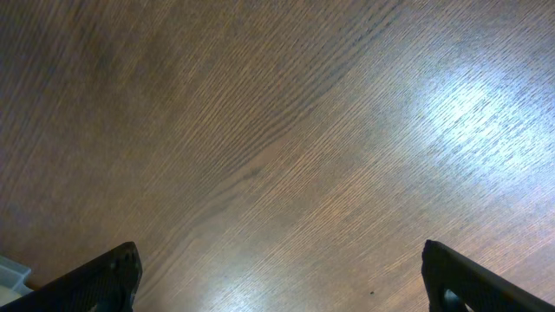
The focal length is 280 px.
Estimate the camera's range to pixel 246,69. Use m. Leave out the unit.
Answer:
0.225
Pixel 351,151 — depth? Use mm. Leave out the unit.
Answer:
252
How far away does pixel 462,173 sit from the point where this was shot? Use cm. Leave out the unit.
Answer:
25.9
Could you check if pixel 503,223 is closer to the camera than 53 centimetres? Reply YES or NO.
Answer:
YES
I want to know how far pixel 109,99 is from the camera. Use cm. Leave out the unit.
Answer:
23.6
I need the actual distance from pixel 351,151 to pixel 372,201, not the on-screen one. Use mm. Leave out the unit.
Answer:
59
